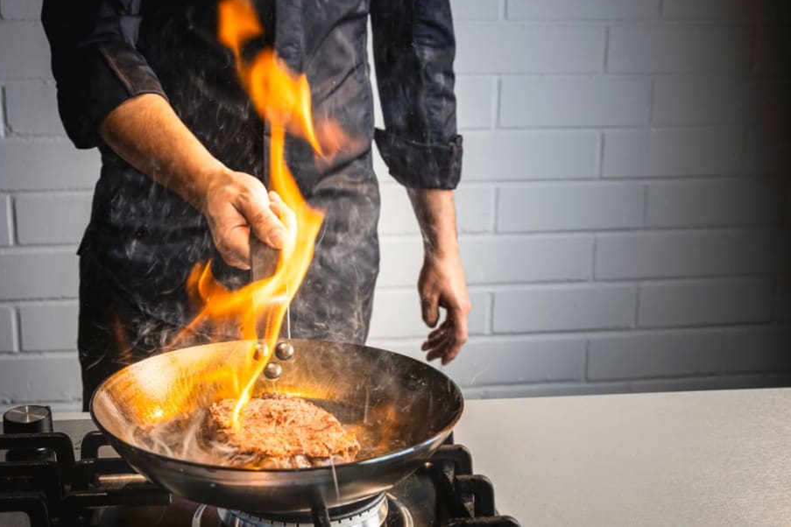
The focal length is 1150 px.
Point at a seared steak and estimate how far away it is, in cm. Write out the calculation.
Pixel: (280, 434)
Opposite edges: (208, 426), (359, 445)
Size in pixels = √((359 − 208)² + (445 − 426)²) = 152 px
Physical size ≈ 11.5 cm
Distance = focal length × physical size / size in pixels = 1150 × 11.5 / 152 = 87.0 cm
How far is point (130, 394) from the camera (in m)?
0.883
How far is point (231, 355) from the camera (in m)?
0.949
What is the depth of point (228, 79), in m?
1.252
